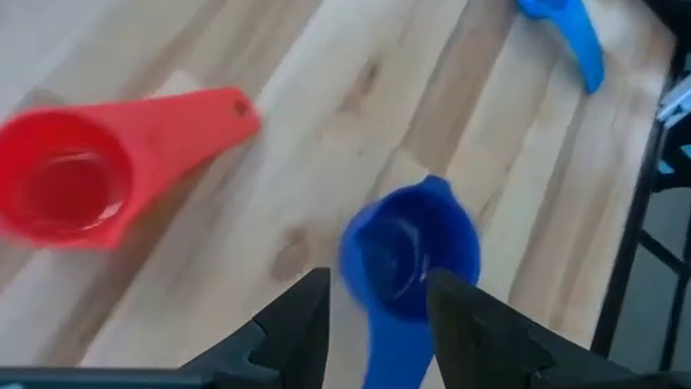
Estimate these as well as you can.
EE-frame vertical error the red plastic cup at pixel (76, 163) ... 0.5 inches up.
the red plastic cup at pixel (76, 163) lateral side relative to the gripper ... Left.
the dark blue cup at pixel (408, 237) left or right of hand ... Right.
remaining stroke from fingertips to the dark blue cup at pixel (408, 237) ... 5.7 inches.
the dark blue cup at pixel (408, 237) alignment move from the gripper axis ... 1.1 inches right, then 1.9 inches down.
